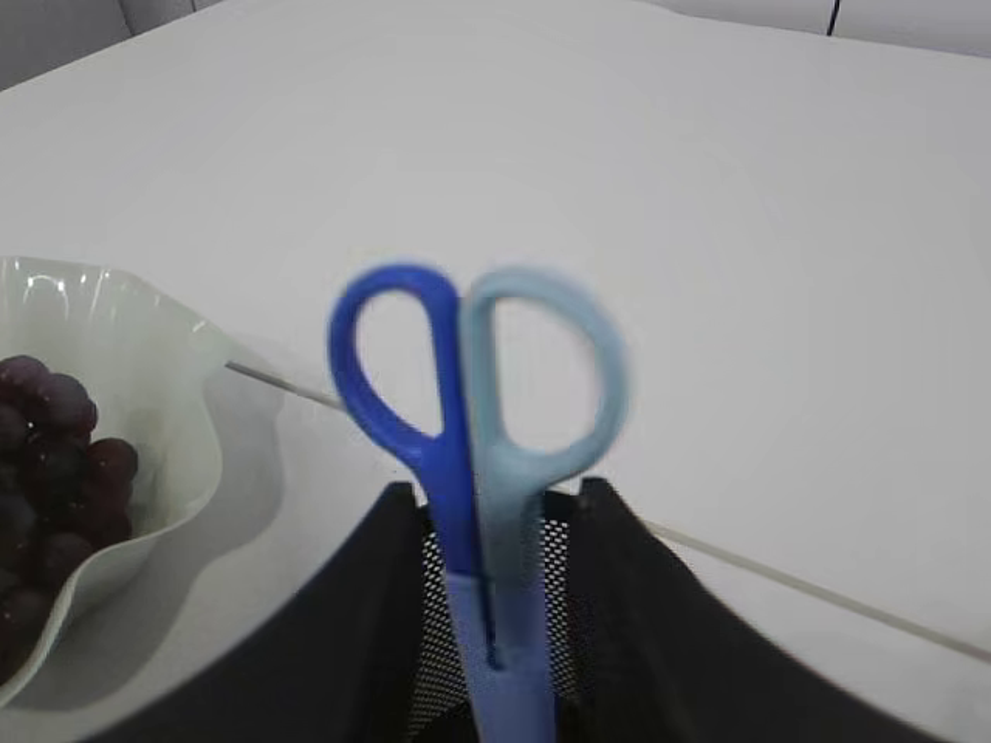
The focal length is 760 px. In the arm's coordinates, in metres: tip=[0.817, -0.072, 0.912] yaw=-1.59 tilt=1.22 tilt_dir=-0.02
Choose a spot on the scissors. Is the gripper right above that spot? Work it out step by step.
Scissors: pixel (473, 403)
Going straight down, the gripper lands at: (491, 502)
Error right in the image ≈ -0.003 m
Error up in the image ≈ 0.002 m
Image right, in the arm's axes = (cos(yaw), sin(yaw)) = (cos(-1.59), sin(-1.59)) = (-0.019, -1.000)
Image up, in the arm's axes = (-sin(yaw), cos(yaw)) = (1.000, -0.019)
Move = error right × image right + error up × image up = -0.003 × (-0.019, -1.000) + 0.002 × (1.000, -0.019) = (0.002, 0.003) m
Target = tip + move = (0.817, -0.072) + (0.002, 0.003) = (0.819, -0.069) m
Length of the move = √(0.002² + 0.003²) = 0.004 m
Lined up (within 0.02 m)? 0.004 < 0.02, so yes
